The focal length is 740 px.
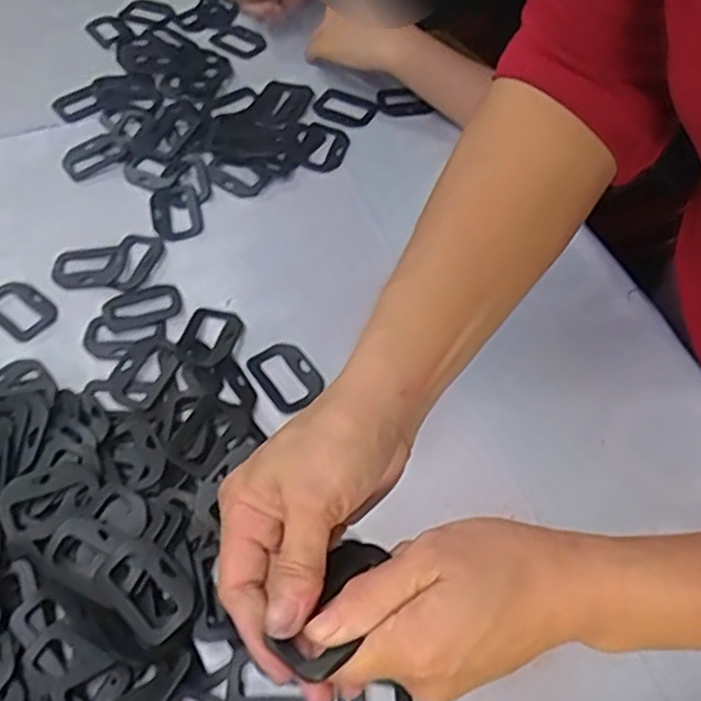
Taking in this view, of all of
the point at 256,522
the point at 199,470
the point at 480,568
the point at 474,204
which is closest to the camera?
the point at 480,568

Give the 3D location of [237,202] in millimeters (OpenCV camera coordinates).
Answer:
(-103, -135, 680)

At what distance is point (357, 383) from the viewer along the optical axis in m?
0.319

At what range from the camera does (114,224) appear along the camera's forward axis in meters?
0.673

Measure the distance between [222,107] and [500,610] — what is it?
615mm

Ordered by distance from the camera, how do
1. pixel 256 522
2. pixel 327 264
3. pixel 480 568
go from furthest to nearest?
pixel 327 264 → pixel 256 522 → pixel 480 568

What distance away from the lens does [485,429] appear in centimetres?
54.6

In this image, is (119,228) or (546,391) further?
(119,228)

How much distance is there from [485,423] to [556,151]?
0.794 ft

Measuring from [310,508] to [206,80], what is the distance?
61.0cm

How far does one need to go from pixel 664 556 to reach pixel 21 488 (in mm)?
385

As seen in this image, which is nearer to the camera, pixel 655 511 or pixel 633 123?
pixel 633 123

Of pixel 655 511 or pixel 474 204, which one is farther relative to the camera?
pixel 655 511

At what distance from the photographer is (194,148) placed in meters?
0.717

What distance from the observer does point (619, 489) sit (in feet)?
1.686

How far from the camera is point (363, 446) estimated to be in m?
0.307

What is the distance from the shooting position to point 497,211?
348 millimetres

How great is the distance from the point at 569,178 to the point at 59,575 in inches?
14.68

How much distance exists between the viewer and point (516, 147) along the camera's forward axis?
1.149 ft

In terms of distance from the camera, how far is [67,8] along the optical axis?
898 mm

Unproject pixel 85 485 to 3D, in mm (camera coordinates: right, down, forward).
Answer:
(-176, 90, 493)

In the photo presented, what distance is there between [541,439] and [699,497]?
0.368 ft

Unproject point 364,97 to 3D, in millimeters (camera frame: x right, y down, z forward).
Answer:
(15, -257, 760)
